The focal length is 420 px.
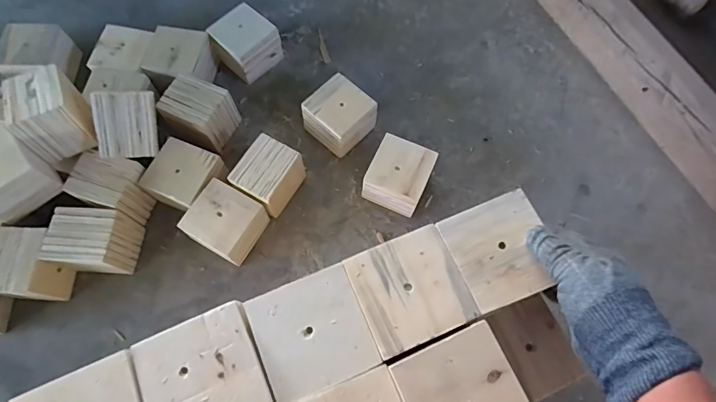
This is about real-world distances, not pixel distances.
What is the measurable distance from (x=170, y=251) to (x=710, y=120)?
903mm

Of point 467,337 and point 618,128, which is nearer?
point 467,337

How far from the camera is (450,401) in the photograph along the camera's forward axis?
1.087 ft

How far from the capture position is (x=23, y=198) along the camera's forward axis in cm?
60.4

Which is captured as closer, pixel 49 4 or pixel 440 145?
pixel 440 145

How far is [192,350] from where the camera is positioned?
34.1 centimetres

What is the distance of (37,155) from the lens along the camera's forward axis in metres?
0.619

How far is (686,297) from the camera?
2.167 ft

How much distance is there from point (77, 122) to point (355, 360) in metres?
0.566

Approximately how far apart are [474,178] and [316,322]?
478mm

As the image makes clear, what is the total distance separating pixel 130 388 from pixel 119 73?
23.91 inches

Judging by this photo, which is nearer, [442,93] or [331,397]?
[331,397]

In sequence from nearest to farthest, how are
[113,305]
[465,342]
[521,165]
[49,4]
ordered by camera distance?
[465,342] < [113,305] < [521,165] < [49,4]

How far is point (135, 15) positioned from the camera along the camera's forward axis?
2.939 ft

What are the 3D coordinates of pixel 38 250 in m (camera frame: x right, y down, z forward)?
(-0.444, 0.069, 0.589)

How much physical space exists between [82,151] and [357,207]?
0.440m

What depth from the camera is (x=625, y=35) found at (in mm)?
765

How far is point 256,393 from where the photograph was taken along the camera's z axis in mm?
332

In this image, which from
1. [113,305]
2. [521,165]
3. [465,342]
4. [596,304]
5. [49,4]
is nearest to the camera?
[596,304]

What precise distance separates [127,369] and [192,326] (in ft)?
0.183

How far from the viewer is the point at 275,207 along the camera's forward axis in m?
0.685

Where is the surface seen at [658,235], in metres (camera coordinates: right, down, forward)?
(0.498, 0.057, 0.704)

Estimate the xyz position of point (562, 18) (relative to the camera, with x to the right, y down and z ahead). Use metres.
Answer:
(0.411, -0.367, 0.854)
